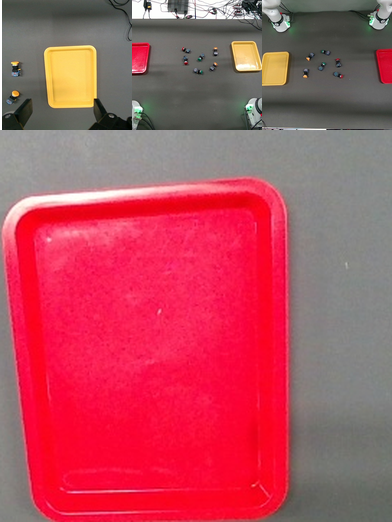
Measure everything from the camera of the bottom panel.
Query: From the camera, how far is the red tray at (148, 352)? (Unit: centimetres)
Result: The depth is 57.1 centimetres.
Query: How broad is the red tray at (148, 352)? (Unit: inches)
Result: About 10.7 inches across.
